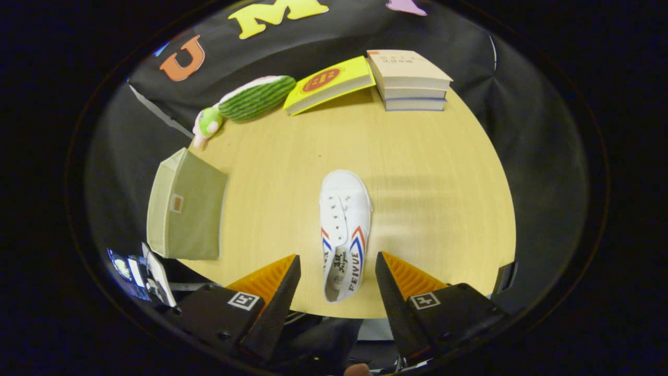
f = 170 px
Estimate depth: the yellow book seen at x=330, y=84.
33.4 centimeters
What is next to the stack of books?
A bright yellow book
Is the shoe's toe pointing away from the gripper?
Yes, the toe points away from the gripper.
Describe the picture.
A fisheye view shows a gripper's two jaws near a white shoe on a wooden table, with books, green plush items and a green box around the edge.
